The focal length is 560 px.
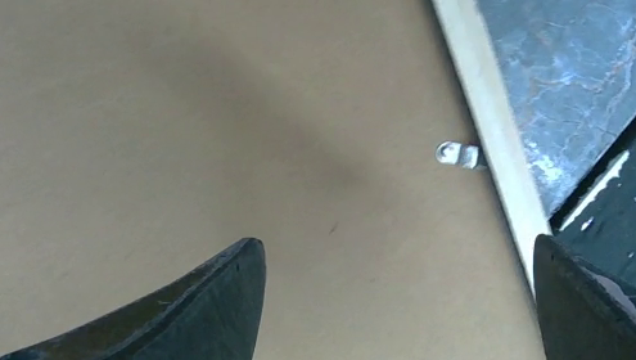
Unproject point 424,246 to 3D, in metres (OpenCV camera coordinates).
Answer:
(0.045, 0.028, 0.232)

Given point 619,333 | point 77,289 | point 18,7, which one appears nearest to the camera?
point 619,333

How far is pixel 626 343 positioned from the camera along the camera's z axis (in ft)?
0.26

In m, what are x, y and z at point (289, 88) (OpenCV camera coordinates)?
(-0.010, -0.035, 0.215)

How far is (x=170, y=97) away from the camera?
21.0cm

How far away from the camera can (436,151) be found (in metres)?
0.22

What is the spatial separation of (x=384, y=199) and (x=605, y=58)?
0.11 meters

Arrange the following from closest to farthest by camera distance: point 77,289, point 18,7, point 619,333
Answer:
point 619,333 → point 18,7 → point 77,289

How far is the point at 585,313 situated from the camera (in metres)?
0.10

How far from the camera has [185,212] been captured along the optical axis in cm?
21.7

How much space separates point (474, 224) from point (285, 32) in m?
0.11

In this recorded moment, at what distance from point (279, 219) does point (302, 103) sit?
46 mm

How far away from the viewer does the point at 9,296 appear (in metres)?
0.22

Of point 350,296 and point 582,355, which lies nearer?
point 582,355

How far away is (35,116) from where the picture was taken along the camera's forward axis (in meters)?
0.21

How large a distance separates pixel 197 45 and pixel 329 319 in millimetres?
121

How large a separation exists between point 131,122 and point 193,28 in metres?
0.04

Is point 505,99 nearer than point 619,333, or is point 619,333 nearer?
point 619,333

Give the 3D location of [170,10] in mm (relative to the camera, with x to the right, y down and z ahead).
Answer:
(-51, -59, 205)

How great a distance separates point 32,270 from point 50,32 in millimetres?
86

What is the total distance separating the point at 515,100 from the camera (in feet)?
0.73

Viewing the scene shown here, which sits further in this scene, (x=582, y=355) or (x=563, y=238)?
(x=563, y=238)

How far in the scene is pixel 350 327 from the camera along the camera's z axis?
0.24m
